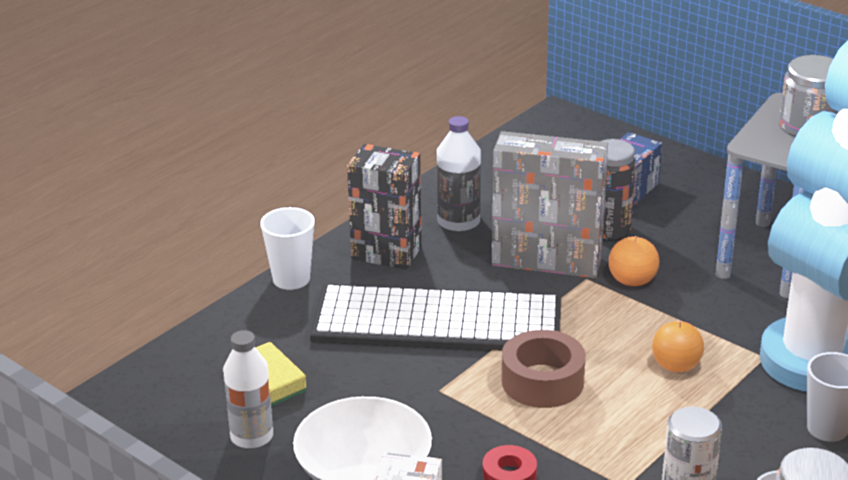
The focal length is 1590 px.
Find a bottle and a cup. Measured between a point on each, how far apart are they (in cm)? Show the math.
Bottle: pixel (247, 393), depth ≈ 204.7 cm
Cup: pixel (828, 396), depth ≈ 204.5 cm
Offset across the image ≈ 74.9 cm
Depth offset = 204.7 - 204.5 = 0.2 cm
Distance = sqrt(offset across the image^2 + depth offset^2) = sqrt(74.9^2 + 0.2^2) = 74.9 cm
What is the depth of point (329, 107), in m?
4.246
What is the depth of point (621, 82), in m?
2.789
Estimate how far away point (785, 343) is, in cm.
220.7
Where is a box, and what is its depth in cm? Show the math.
Position in the image: (548, 203)
Opposite edges: (543, 271), (551, 136)
Span in the image = sqrt((551 - 543)^2 + (271 - 136)^2) = 135 px
Actual span ≈ 21.5 cm
Depth = focal length * actual span / span in the image = 1590 * 21.5 / 135 = 253.2 cm
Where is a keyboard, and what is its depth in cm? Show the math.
Position in the image: (430, 316)
Opposite edges: (316, 313), (560, 324)
Span in the image = sqrt((560 - 316)^2 + (324 - 313)^2) = 244 px
Actual span ≈ 35.5 cm
Depth = focal length * actual span / span in the image = 1590 * 35.5 / 244 = 231.3 cm
